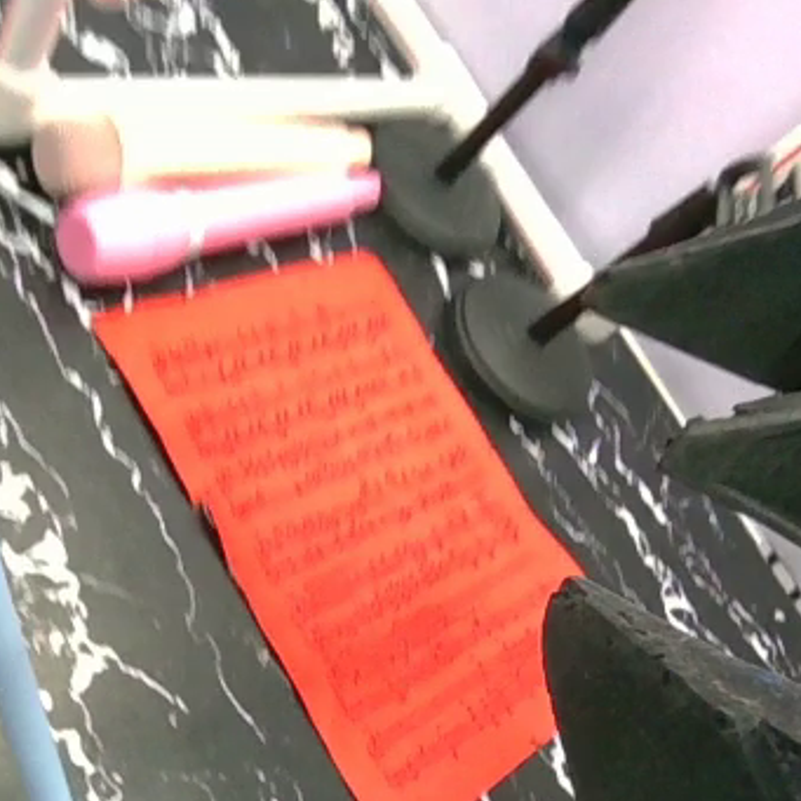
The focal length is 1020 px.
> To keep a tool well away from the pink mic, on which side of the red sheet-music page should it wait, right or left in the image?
right
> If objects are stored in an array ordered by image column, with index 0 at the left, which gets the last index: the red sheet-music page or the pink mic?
the red sheet-music page
